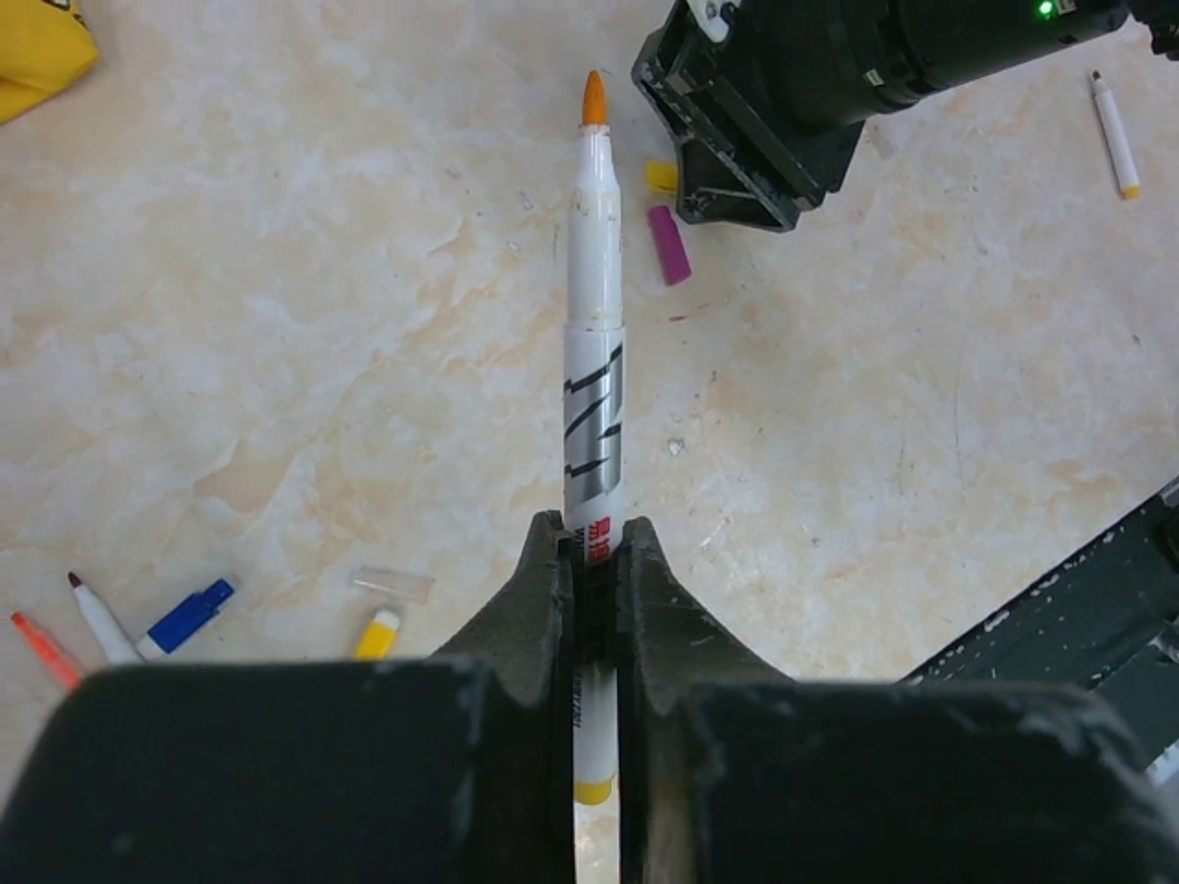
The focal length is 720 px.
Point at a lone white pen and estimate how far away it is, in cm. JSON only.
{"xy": [1113, 135], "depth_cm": 46.1}
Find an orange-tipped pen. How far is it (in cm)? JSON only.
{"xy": [594, 314], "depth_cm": 10.8}
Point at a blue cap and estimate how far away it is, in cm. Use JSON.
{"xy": [190, 614], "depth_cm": 29.3}
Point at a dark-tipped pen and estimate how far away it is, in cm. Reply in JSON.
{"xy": [102, 617], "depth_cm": 29.0}
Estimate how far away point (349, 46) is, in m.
0.356
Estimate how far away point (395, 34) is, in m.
0.362
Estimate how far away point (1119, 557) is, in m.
0.416
